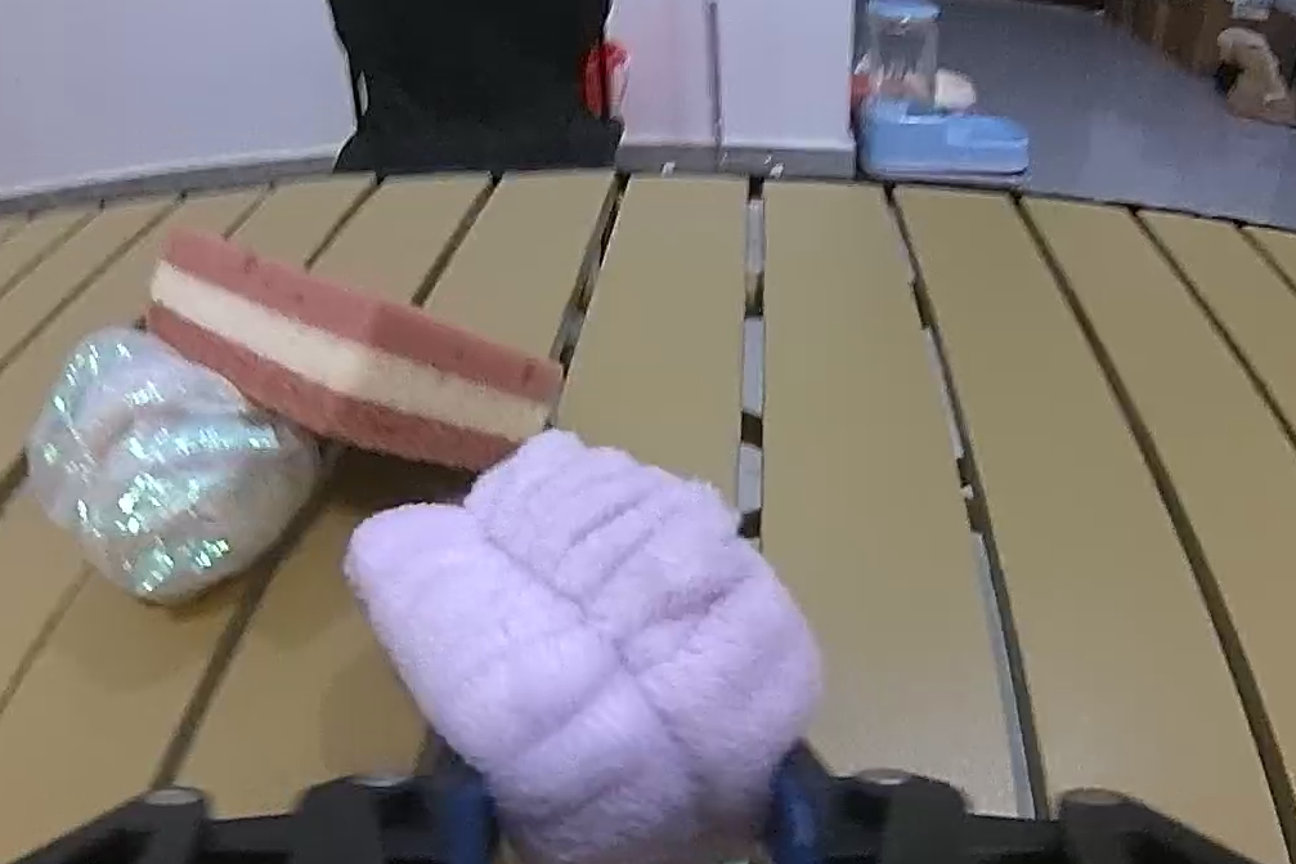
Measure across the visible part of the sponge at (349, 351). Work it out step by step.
Physical span ≈ 3.2 cm
Opposite edges: (319, 435), (371, 294)
Span in pixels = √((371 − 319)² + (435 − 294)²) = 150 px
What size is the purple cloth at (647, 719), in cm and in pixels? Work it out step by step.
Physical span ≈ 7.1 cm
Opposite edges: (491, 468), (734, 859)
Span in pixels = √((734 − 491)² + (859 − 468)²) = 460 px
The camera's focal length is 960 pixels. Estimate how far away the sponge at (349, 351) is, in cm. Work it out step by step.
Depth = focal length × physical span / span in pixels = 960 × 3.2 / 150 = 20.5 cm
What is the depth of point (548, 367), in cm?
24.5
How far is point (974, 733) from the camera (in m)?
0.186
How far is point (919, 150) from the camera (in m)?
1.518
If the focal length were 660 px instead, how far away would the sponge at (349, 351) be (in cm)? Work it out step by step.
Depth = focal length × physical span / span in pixels = 660 × 3.2 / 150 = 14.1 cm
